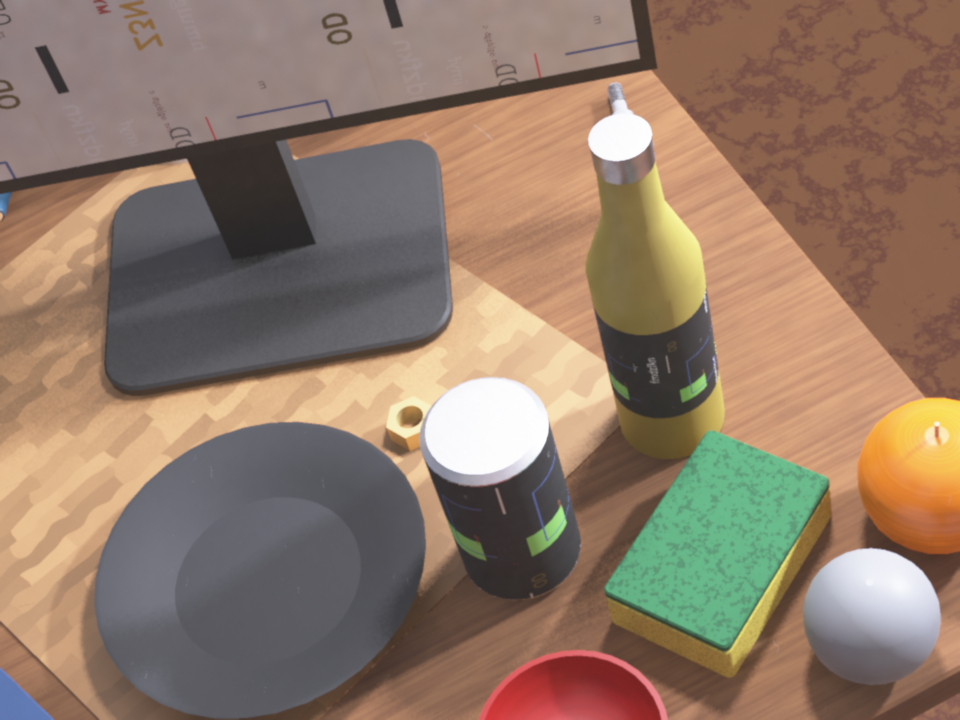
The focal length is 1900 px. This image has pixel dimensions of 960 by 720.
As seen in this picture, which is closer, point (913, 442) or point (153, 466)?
point (913, 442)

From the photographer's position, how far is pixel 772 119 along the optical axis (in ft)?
7.676

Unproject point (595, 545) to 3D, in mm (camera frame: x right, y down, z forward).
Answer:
(63, 102, 1042)

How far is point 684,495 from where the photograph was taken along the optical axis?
1.009m

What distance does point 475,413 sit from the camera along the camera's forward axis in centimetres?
95.6

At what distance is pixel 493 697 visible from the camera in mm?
968

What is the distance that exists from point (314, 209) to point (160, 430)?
0.589 feet

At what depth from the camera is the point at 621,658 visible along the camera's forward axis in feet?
3.271

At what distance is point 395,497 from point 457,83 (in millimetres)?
239

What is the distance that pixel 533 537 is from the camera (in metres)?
0.980

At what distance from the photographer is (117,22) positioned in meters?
1.032

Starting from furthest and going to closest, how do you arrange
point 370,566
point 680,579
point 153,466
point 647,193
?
point 153,466, point 370,566, point 680,579, point 647,193

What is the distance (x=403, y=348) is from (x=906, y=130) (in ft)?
4.269

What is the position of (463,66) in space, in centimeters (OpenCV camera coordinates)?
(-0.9, -16.7, 107.7)

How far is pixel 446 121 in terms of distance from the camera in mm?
1260

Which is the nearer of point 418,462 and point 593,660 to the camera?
point 593,660
